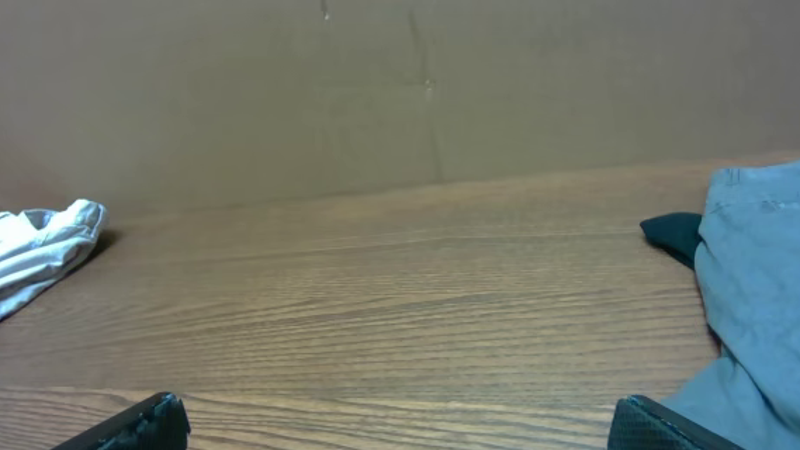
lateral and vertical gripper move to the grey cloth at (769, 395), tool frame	8 in right and 4 in down.
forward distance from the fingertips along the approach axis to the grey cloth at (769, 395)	5 in.
